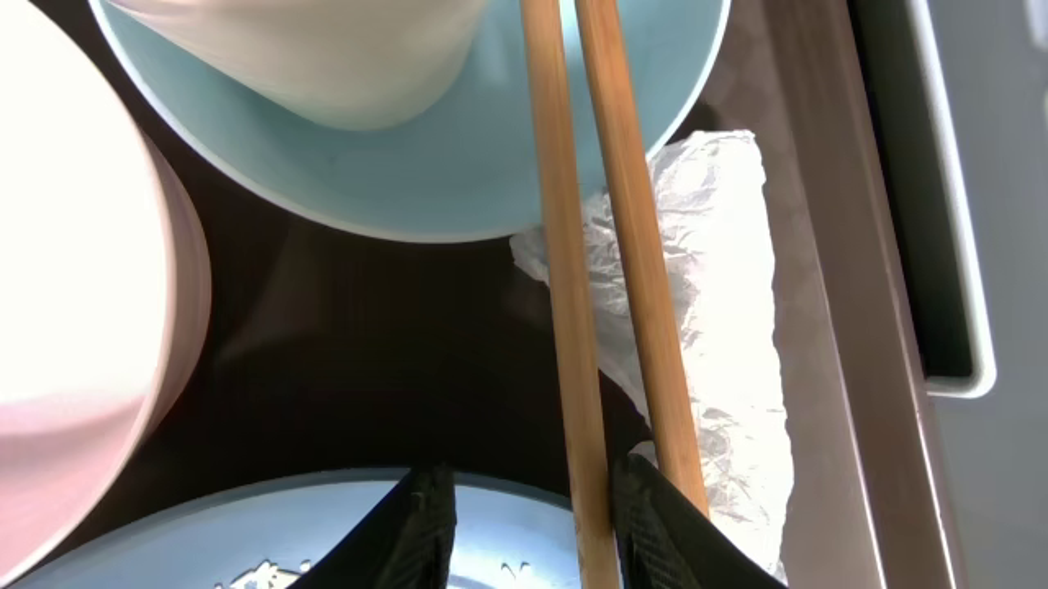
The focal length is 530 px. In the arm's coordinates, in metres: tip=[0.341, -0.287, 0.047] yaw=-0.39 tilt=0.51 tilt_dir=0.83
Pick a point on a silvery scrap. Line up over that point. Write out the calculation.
Silvery scrap: at (719, 295)
Going straight down, the gripper lands at: (490, 423)
Offset right in the image ≈ 0.046 m
Offset up in the image ≈ 0.035 m
Image right, in the arm's axes = (cos(yaw), sin(yaw)) = (cos(-0.39), sin(-0.39)) = (0.925, -0.380)
Image up, in the arm's axes = (-sin(yaw), cos(yaw)) = (0.380, 0.925)
Move = offset right × image right + offset up × image up = 0.046 × (0.925, -0.380) + 0.035 × (0.380, 0.925) = (0.056, 0.015) m
Goal = tip + move = (0.341, -0.287) + (0.056, 0.015) = (0.397, -0.272) m
Distance to move = √(0.056² + 0.015²) = 0.058 m
Already lined up (within 0.02 m)? 0.058 ≥ 0.02, so no
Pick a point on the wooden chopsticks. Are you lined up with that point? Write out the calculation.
Wooden chopsticks: at (564, 328)
Going straight down, the gripper lands at: (490, 423)
Offset right in the image ≈ 0.007 m
Offset up in the image ≈ 0.029 m
Image right, in the arm's axes = (cos(yaw), sin(yaw)) = (cos(-0.39), sin(-0.39)) = (0.925, -0.380)
Image up, in the arm's axes = (-sin(yaw), cos(yaw)) = (0.380, 0.925)
Move = offset right × image right + offset up × image up = 0.007 × (0.925, -0.380) + 0.029 × (0.380, 0.925) = (0.017, 0.024) m
Goal = tip + move = (0.341, -0.287) + (0.017, 0.024) = (0.358, -0.263) m
Distance to move = √(0.017² + 0.024²) = 0.029 m
Lined up (within 0.02 m)? 0.029 ≥ 0.02, so no
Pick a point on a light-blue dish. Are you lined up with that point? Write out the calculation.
Light-blue dish: at (410, 164)
Going straight down, the gripper lands at: (490, 423)
Offset right in the image ≈ -0.021 m
Offset up in the image ≈ 0.068 m
Image right, in the arm's axes = (cos(yaw), sin(yaw)) = (cos(-0.39), sin(-0.39)) = (0.925, -0.380)
Image up, in the arm's axes = (-sin(yaw), cos(yaw)) = (0.380, 0.925)
Move = offset right × image right + offset up × image up = -0.021 × (0.925, -0.380) + 0.068 × (0.380, 0.925) = (0.006, 0.071) m
Goal = tip + move = (0.341, -0.287) + (0.006, 0.071) = (0.347, -0.216) m
Distance to move = √(0.006² + 0.071²) = 0.071 m
Lined up (within 0.02 m)? 0.071 ≥ 0.02, so no
